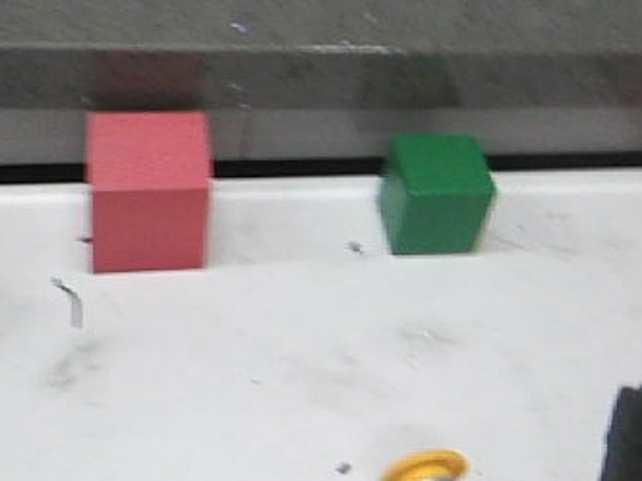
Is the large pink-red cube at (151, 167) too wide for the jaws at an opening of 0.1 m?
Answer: no
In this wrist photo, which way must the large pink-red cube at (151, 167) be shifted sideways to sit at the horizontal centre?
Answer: right
